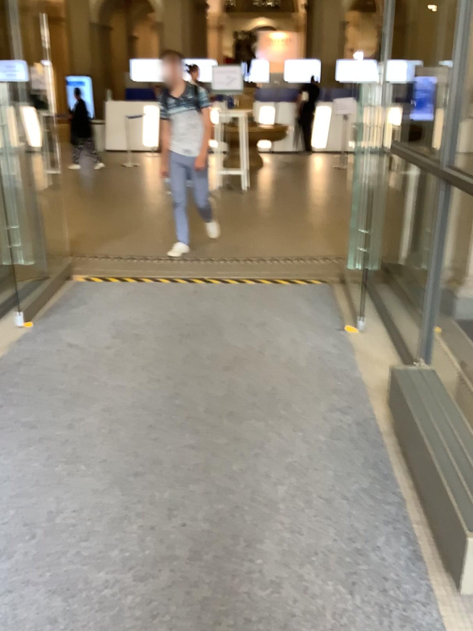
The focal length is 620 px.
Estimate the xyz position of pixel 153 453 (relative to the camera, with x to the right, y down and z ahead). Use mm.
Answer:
(-366, 608, 2746)

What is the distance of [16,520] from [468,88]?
3609 millimetres

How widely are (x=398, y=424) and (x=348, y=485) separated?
319mm

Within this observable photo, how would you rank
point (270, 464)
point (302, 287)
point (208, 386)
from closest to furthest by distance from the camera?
point (270, 464)
point (208, 386)
point (302, 287)

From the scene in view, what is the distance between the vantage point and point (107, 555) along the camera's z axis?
214cm

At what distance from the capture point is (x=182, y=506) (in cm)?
240

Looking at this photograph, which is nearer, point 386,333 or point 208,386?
point 208,386

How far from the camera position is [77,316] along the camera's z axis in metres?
4.41

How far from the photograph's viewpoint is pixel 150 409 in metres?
3.12

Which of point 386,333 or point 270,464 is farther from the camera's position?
point 386,333

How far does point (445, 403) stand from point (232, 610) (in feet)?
3.94

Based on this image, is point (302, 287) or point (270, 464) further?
point (302, 287)

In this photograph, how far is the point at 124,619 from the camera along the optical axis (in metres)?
1.88

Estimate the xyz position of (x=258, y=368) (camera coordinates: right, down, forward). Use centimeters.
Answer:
(13, 31, 357)

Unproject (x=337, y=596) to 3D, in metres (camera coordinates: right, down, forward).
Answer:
(0.32, 0.89, 1.95)

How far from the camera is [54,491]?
2.49 meters

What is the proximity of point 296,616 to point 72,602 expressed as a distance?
701 mm

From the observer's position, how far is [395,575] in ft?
6.65

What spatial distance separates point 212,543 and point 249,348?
5.83 feet

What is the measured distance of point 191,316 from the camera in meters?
4.40

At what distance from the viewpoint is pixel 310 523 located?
229 centimetres

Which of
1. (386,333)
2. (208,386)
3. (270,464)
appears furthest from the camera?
(386,333)

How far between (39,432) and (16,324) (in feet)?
4.94
